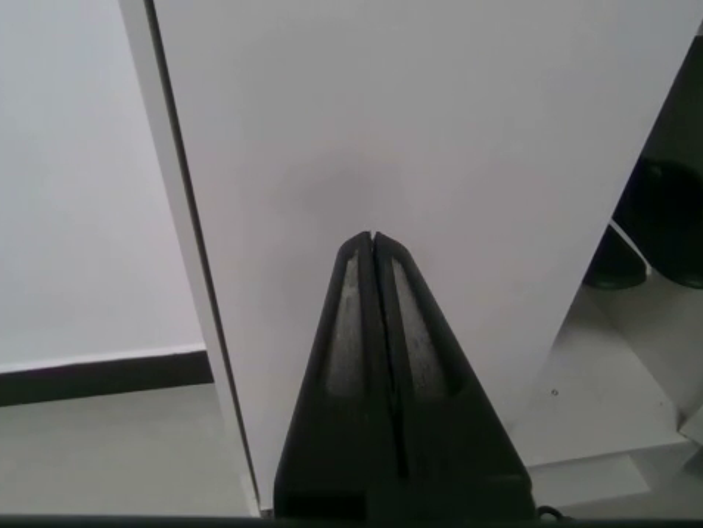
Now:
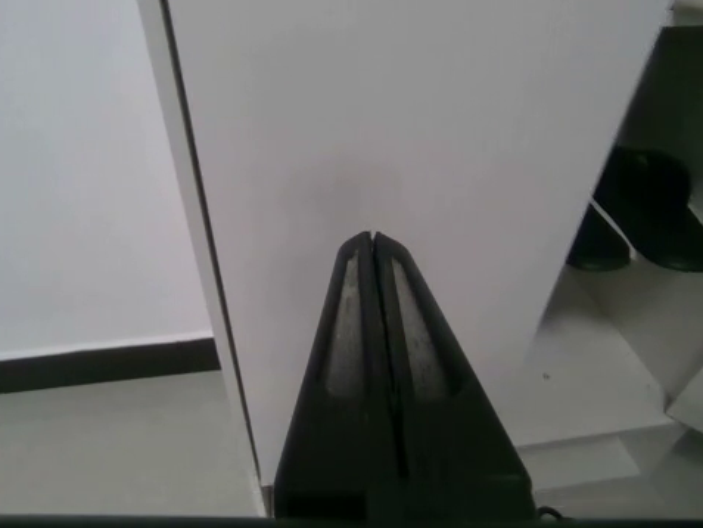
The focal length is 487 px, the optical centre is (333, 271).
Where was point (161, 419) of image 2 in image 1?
[157, 434]
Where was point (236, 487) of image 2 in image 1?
[234, 506]
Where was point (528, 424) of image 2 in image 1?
[536, 443]
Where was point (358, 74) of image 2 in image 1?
[365, 92]
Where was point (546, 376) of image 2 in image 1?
[554, 393]
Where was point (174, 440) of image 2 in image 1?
[171, 456]
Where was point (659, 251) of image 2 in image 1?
[676, 268]
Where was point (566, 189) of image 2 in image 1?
[586, 211]
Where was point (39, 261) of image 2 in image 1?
[30, 273]
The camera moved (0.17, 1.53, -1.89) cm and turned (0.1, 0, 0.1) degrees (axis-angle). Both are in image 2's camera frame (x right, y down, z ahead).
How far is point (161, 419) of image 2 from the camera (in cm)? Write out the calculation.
Same point in image 1: (157, 434)
Lens distortion: small
Corrected for the turn = (157, 434) rotated by (-0.1, 0, -0.1) degrees = (157, 435)
Parallax in y = 435 − 419 = 16 px
Pixels from centre = 435 − 271 = 164 px
Depth = (focal length × move down − pixels from centre × move ahead) / parallax = (487 × 1.53 − 164 × (-1.89)) / 16 = (745.11 − (-309.96)) / 16 = 1055.07 / 16 = 65.9 cm
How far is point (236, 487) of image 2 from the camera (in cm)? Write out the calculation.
Same point in image 1: (234, 506)
Lens distortion: small
Corrected for the turn = (234, 506) rotated by (-0.1, 0, -0.1) degrees = (234, 507)
Parallax in y = 507 − 487 = 20 px
Pixels from centre = 507 − 271 = 236 px
Depth = (focal length × move down − pixels from centre × move ahead) / parallax = (487 × 1.53 − 236 × (-1.89)) / 20 = (745.11 − (-446.04)) / 20 = 1191.15 / 20 = 59.6 cm
